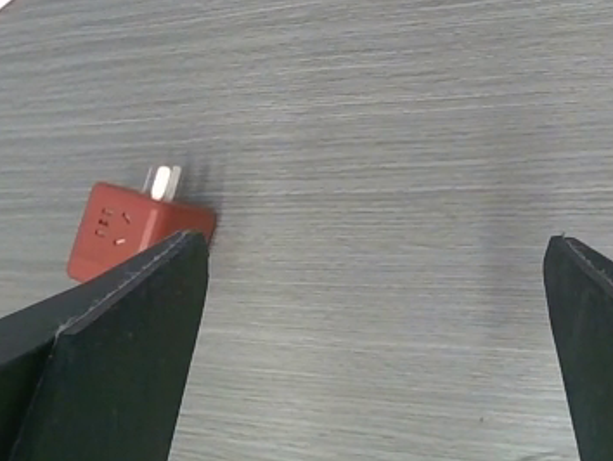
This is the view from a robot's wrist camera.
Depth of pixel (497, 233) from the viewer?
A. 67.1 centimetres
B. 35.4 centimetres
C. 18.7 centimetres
B.
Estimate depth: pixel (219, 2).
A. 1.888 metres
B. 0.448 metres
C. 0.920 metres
B.
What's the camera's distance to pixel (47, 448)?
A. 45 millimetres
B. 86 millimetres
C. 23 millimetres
B.
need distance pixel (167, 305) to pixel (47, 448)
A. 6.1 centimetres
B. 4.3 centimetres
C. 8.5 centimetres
B.
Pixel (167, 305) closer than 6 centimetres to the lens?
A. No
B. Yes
A.
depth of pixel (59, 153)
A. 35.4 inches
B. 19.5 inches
B.
